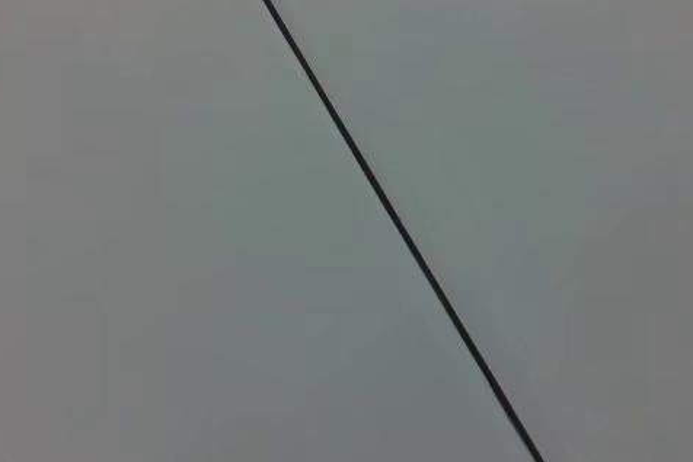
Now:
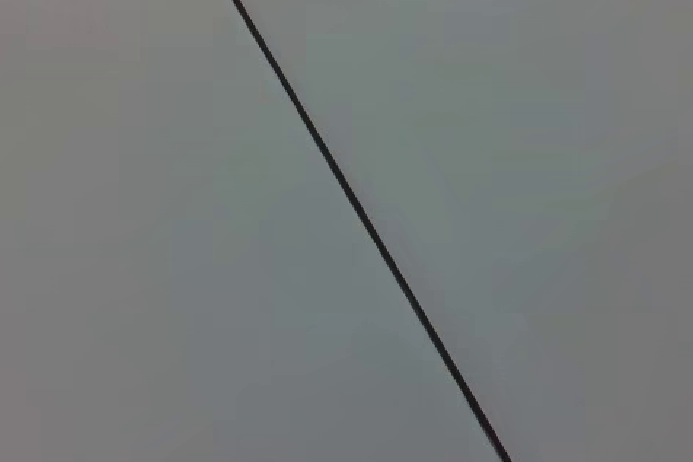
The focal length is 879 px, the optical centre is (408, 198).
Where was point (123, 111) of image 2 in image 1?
[146, 100]
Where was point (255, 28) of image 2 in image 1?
[278, 16]
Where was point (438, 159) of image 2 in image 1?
[464, 149]
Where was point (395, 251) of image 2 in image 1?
[420, 241]
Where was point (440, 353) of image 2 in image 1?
[465, 344]
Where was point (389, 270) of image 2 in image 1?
[414, 260]
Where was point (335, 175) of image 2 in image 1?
[359, 165]
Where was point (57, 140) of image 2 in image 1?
[81, 129]
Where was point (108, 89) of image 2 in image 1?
[131, 78]
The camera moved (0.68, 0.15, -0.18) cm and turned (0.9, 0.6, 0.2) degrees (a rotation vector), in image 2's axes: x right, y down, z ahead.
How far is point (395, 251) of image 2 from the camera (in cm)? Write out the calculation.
Same point in image 1: (420, 241)
Lens distortion: small
Corrected for the turn = (420, 241) rotated by (-0.9, -0.6, -0.2) degrees = (411, 255)
Shift in x = 411 - 395 = 16 px
Pixels from centre = 411 - 408 = 3 px
Depth = (focal length * move right - pixels from centre * move ahead) / shift = (879 * 0.68 - 3 * (-0.18)) / 16 = (597.72 - (-0.54)) / 16 = 598.26 / 16 = 37.4 cm
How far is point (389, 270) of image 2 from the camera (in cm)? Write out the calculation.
Same point in image 1: (414, 260)
Lens distortion: small
Corrected for the turn = (414, 260) rotated by (-0.9, -0.6, -0.2) degrees = (405, 274)
Shift in x = 405 - 389 = 16 px
Pixels from centre = 405 - 408 = -3 px
Depth = (focal length * move right - pixels from centre * move ahead) / shift = (879 * 0.68 - (-3) * (-0.18)) / 16 = (597.72 - 0.54) / 16 = 597.18 / 16 = 37.3 cm
